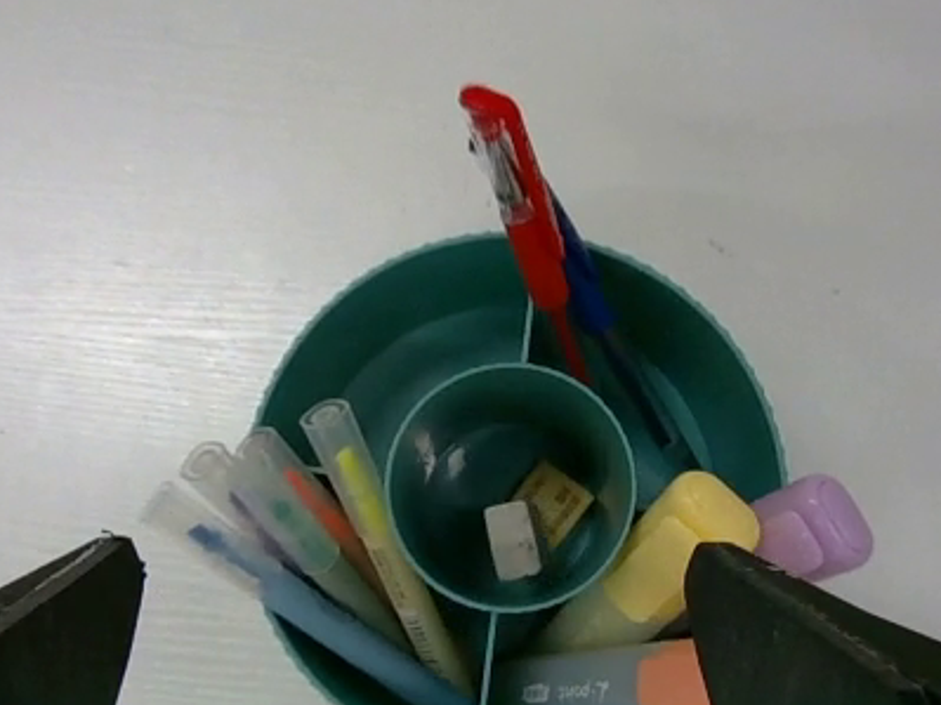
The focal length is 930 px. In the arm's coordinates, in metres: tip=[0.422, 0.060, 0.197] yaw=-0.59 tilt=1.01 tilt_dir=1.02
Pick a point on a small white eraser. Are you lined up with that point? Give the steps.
Small white eraser: at (512, 522)
Where the gripper would land, going straight down: (439, 565)
Error right in the picture ≈ 0.019 m
Error up in the picture ≈ 0.011 m
Picture right, in the arm's axes = (cos(yaw), sin(yaw)) = (cos(-0.59), sin(-0.59)) = (0.831, -0.556)
Picture up, in the arm's axes = (-sin(yaw), cos(yaw)) = (0.556, 0.831)
Move = error right * picture right + error up * picture up = 0.019 * (0.831, -0.556) + 0.011 * (0.556, 0.831) = (0.022, -0.001) m
Goal = tip + move = (0.422, 0.060) + (0.022, -0.001) = (0.444, 0.059) m
Distance to move = sqrt(0.022^2 + (-0.001)^2) = 0.022 m
Lined up (within 0.02 m)? 0.022 >= 0.02, so no
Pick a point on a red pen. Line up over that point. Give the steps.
Red pen: at (501, 145)
Where the gripper would land, going straight down: (439, 565)
Error right in the picture ≈ 0.017 m
Error up in the picture ≈ 0.097 m
Picture right, in the arm's axes = (cos(yaw), sin(yaw)) = (cos(-0.59), sin(-0.59)) = (0.831, -0.556)
Picture up, in the arm's axes = (-sin(yaw), cos(yaw)) = (0.556, 0.831)
Move = error right * picture right + error up * picture up = 0.017 * (0.831, -0.556) + 0.097 * (0.556, 0.831) = (0.068, 0.071) m
Goal = tip + move = (0.422, 0.060) + (0.068, 0.071) = (0.490, 0.131) m
Distance to move = sqrt(0.068^2 + 0.071^2) = 0.098 m
Lined up to begin with (within 0.02 m)? 0.098 >= 0.02, so no
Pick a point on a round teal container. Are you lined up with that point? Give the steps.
Round teal container: at (439, 314)
Where the gripper would land, going straight down: (439, 565)
Error right in the picture ≈ -0.003 m
Error up in the picture ≈ 0.086 m
Picture right, in the arm's axes = (cos(yaw), sin(yaw)) = (cos(-0.59), sin(-0.59)) = (0.831, -0.556)
Picture up, in the arm's axes = (-sin(yaw), cos(yaw)) = (0.556, 0.831)
Move = error right * picture right + error up * picture up = -0.003 * (0.831, -0.556) + 0.086 * (0.556, 0.831) = (0.045, 0.073) m
Goal = tip + move = (0.422, 0.060) + (0.045, 0.073) = (0.467, 0.133) m
Distance to move = sqrt(0.045^2 + 0.073^2) = 0.086 m
Lined up (within 0.02 m)? 0.086 >= 0.02, so no
